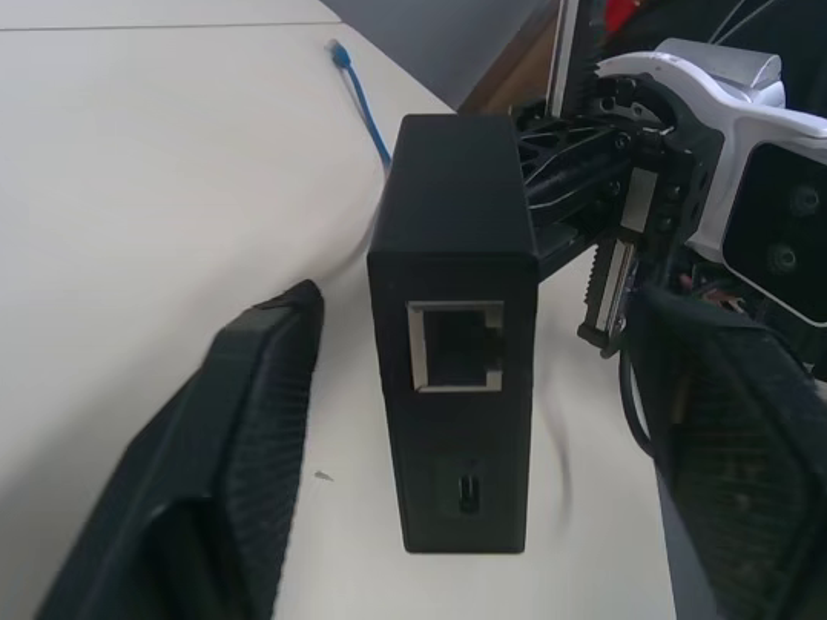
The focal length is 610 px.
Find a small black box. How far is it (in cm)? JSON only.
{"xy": [450, 260], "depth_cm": 8.1}
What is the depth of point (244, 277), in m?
0.254
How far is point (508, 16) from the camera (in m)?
0.870
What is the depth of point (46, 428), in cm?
15.9
